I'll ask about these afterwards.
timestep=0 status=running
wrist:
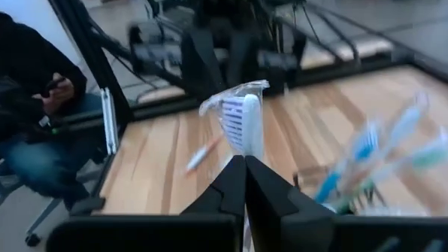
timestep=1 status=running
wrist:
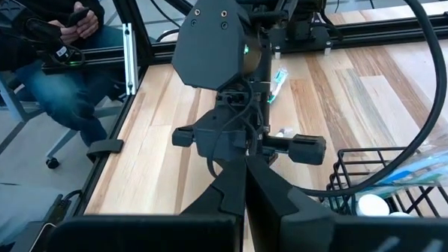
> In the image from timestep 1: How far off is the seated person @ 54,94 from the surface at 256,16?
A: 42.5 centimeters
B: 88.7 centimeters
B: 88.7 centimeters
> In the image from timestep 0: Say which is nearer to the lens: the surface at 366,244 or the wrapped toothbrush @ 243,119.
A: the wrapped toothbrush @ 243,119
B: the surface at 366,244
B: the surface at 366,244
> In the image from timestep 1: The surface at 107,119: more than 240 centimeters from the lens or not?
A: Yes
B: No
B: No
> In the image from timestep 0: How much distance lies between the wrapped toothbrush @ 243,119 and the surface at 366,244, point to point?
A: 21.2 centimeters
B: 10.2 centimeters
B: 10.2 centimeters
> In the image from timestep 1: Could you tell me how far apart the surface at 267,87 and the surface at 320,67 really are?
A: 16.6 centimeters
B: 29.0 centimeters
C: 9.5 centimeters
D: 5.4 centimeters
B: 29.0 centimeters
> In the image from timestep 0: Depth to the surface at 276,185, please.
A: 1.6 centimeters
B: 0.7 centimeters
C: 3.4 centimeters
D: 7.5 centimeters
D: 7.5 centimeters
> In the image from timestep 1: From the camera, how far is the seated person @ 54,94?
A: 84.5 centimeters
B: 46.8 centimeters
A: 84.5 centimeters
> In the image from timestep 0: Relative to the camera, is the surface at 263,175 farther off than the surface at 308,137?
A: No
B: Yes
A: No
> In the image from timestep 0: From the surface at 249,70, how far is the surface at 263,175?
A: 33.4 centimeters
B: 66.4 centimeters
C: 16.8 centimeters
C: 16.8 centimeters
